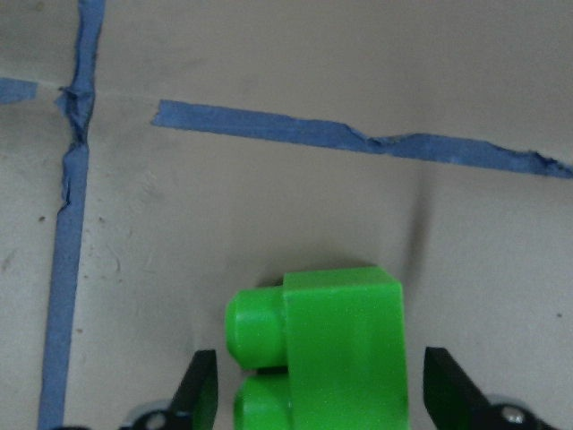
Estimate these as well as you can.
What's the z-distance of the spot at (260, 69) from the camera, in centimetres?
15.8

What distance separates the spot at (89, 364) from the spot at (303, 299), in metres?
0.096

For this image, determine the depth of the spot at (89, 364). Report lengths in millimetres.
164

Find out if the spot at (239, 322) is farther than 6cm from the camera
yes

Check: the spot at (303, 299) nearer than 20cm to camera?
yes

